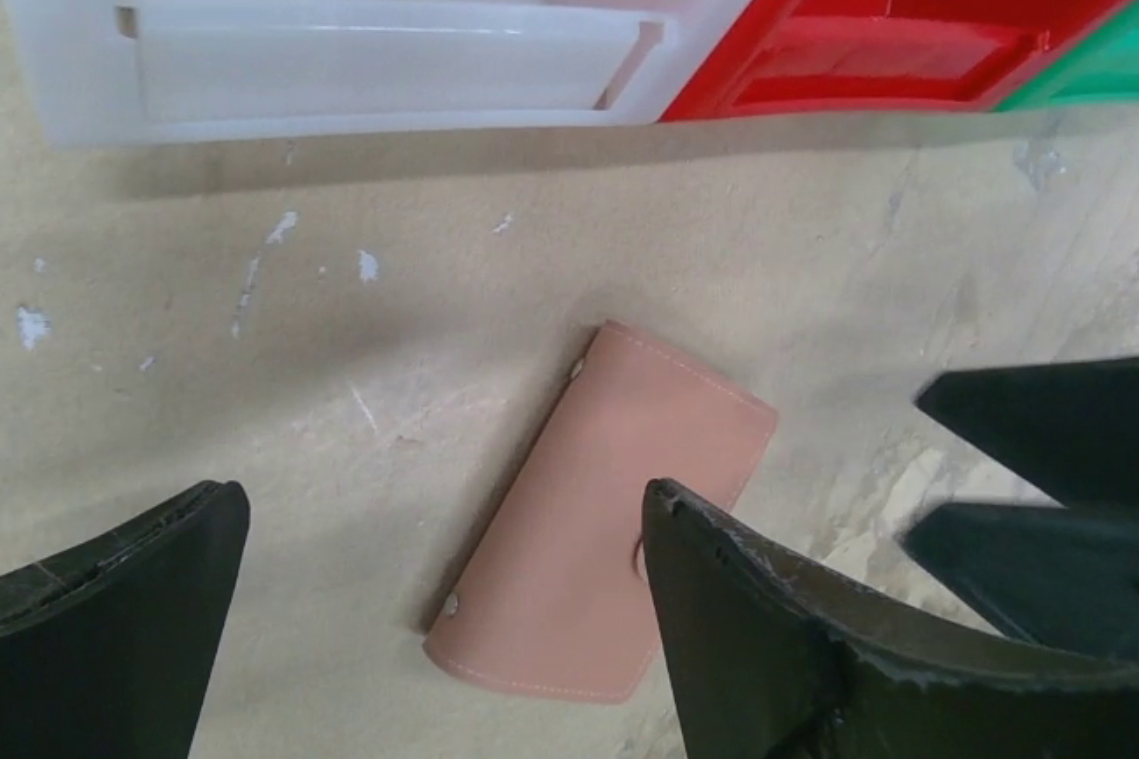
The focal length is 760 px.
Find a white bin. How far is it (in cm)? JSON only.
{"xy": [191, 39], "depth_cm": 10.9}
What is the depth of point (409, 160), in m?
0.175
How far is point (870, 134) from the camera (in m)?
0.241
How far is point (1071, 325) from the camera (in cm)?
33.1
